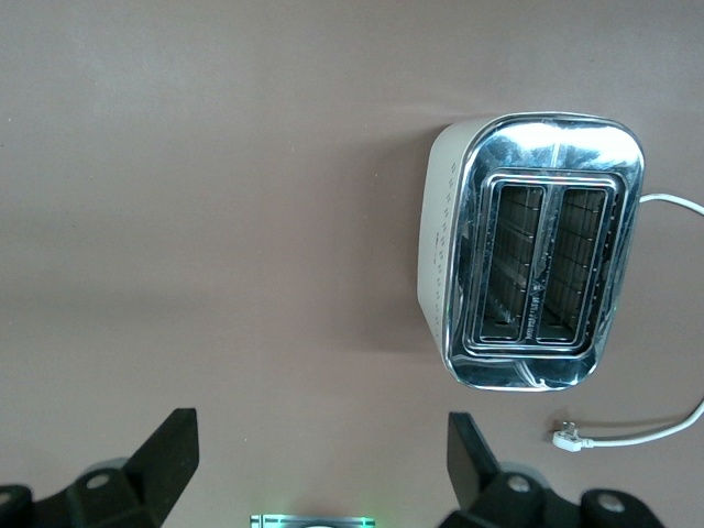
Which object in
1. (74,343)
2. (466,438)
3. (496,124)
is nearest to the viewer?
(466,438)

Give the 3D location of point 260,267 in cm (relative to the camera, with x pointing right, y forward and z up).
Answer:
(-12.1, 54.4, -0.2)

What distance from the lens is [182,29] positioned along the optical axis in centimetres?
46.4

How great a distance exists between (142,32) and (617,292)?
0.55m

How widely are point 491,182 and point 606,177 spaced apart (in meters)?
0.09

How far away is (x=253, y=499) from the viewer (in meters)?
0.65

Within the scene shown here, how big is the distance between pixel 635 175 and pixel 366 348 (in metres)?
0.37

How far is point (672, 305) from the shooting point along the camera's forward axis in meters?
0.57

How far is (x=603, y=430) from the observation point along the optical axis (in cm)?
62.6

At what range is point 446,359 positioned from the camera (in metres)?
0.40

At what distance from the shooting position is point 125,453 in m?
0.62

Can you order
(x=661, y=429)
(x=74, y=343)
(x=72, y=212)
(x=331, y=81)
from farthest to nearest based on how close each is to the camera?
(x=661, y=429), (x=74, y=343), (x=72, y=212), (x=331, y=81)

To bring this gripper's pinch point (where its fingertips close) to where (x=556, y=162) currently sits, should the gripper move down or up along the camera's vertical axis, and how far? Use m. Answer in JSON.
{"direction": "up", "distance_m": 0.142}

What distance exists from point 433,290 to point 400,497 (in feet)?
1.33

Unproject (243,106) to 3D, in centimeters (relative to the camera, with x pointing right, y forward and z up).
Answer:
(-12.8, 48.8, 18.4)

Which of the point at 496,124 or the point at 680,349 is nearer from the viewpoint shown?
the point at 496,124

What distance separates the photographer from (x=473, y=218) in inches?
13.70

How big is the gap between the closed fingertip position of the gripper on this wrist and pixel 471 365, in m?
0.26

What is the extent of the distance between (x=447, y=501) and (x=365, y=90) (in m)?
0.61

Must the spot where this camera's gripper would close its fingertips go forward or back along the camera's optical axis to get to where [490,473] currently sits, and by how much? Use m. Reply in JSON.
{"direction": "back", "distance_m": 0.051}

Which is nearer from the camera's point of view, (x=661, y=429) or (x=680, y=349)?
(x=680, y=349)

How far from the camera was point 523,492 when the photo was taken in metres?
0.10

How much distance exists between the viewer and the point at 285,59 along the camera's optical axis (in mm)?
475

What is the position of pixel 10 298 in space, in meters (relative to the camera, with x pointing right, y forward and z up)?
(-0.448, 0.549, -0.043)

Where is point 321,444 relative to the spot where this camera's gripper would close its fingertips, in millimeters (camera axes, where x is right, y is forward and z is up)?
(-38, 462, -204)

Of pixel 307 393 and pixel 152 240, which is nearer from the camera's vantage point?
pixel 152 240

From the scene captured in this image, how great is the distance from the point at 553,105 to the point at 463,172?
238 millimetres
